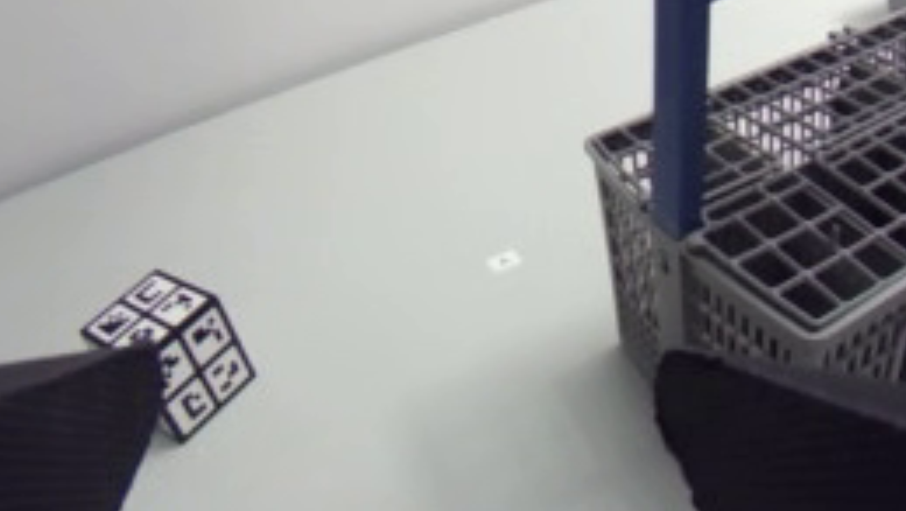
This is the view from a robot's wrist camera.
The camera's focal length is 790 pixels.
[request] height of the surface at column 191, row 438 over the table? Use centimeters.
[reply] 0.0 centimeters
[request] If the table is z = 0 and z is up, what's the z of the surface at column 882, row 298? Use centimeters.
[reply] 12.1 centimeters
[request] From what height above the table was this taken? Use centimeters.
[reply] 29.1 centimeters
